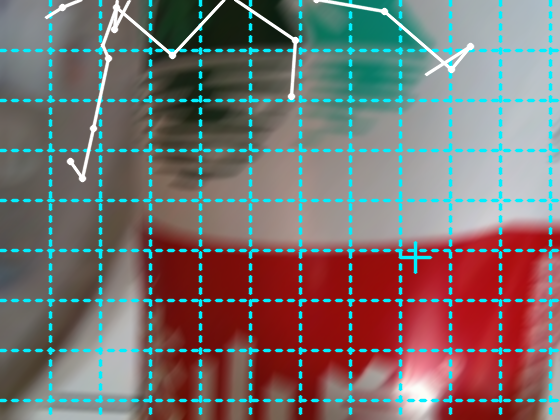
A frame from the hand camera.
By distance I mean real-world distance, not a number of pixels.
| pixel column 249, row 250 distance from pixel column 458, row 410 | 28 millimeters |
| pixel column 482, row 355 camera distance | 52 millimeters |
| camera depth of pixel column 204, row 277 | 56 millimeters |
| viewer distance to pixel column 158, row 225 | 62 millimeters |
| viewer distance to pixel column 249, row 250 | 54 millimeters |
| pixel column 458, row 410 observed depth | 51 millimeters |
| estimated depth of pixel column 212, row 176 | 56 millimeters |
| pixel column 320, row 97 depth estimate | 52 millimeters |
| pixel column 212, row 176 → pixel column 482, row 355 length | 35 millimeters |
